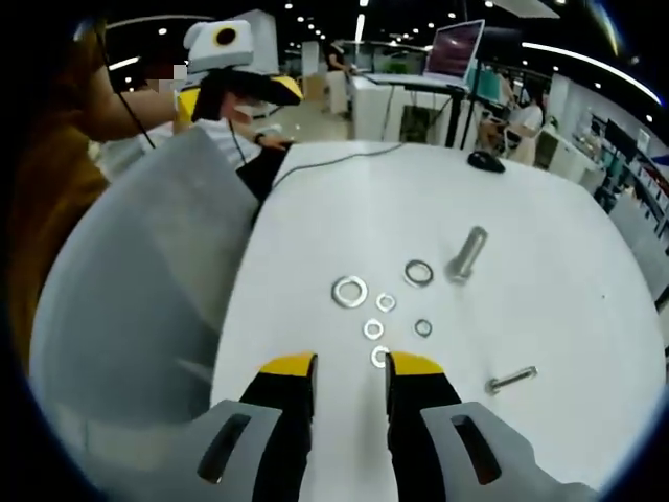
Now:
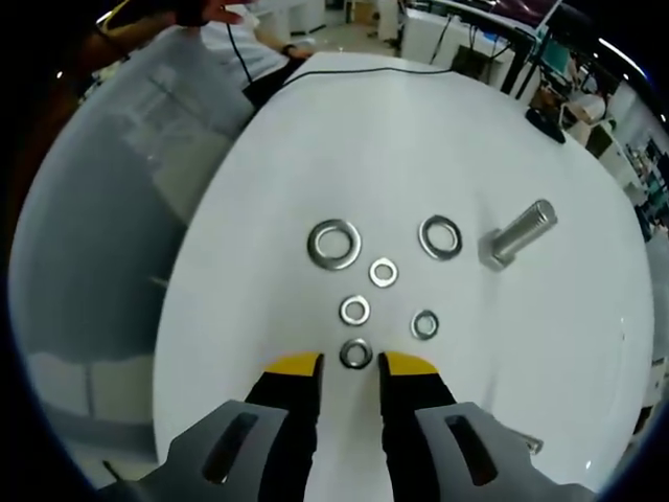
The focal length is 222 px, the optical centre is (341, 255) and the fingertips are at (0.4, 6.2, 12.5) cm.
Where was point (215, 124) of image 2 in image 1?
[229, 216]
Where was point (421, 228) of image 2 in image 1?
[403, 270]
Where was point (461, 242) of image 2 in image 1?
[432, 272]
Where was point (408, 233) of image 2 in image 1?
[395, 275]
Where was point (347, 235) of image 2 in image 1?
[356, 284]
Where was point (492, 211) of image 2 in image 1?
[450, 243]
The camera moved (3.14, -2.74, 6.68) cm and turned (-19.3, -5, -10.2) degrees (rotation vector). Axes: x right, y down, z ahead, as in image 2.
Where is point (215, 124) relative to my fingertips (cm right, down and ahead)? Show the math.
Same point in image 1: (229, 216)
Lens distortion: too large to triangulate
Depth ≈ 19.0 cm
Right of the camera ≈ -14.3 cm
Down from the camera ≈ -14.9 cm
From the fingertips = (right, down, depth) - fingertips = (-14.3, -14.9, 19.0) - (0.4, 6.2, 12.5) = (-14.7, -21.1, 6.5) cm
Is that point where the fingertips would close? no
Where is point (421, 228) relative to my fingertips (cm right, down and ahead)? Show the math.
Same point in image 1: (403, 270)
Lens distortion: too large to triangulate
Depth ≈ 15.0 cm
Right of the camera ≈ 5.7 cm
Down from the camera ≈ -2.0 cm
From the fingertips = (right, down, depth) - fingertips = (5.7, -2.0, 15.0) - (0.4, 6.2, 12.5) = (5.3, -8.2, 2.5) cm
Is that point where the fingertips would close? no
